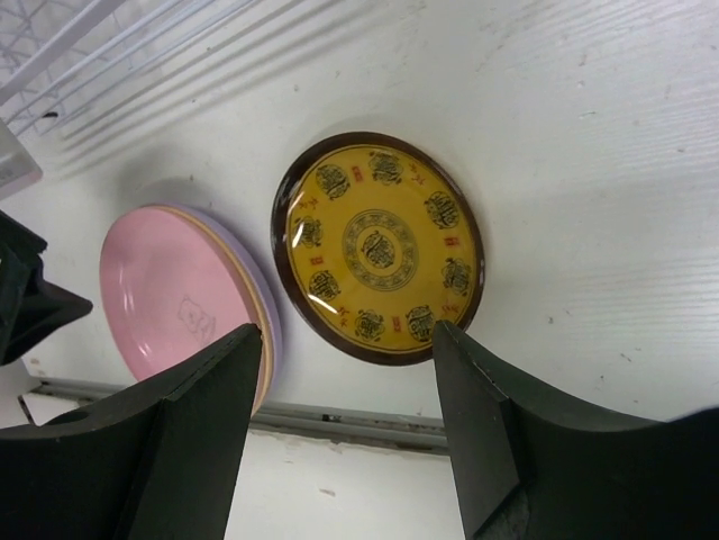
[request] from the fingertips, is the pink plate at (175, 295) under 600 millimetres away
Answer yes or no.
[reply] yes
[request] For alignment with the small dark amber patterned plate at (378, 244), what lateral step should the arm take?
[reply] right by 16 millimetres
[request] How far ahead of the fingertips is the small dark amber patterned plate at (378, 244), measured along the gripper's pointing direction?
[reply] approximately 114 millimetres
